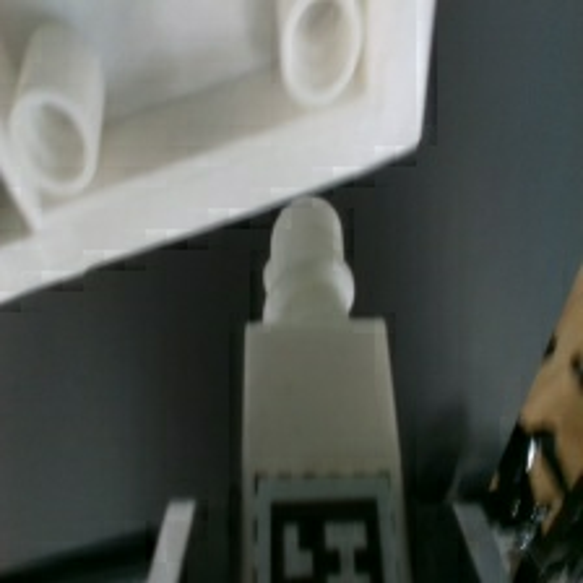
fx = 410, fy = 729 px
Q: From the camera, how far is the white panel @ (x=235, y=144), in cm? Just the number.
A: 18.8
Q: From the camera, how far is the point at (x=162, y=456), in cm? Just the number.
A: 38.9
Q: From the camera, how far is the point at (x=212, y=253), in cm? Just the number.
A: 26.7
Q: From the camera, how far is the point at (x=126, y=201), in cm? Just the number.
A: 19.3
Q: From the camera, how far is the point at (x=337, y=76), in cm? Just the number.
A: 17.5
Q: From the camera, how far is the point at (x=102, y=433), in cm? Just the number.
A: 35.5
